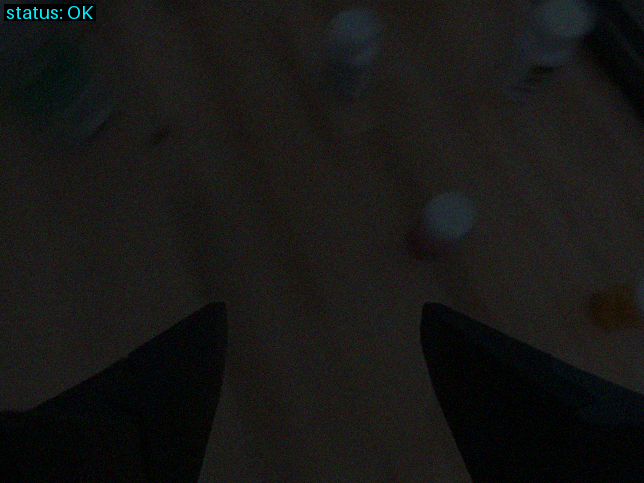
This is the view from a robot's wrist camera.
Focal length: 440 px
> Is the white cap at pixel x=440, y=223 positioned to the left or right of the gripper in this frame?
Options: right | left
right
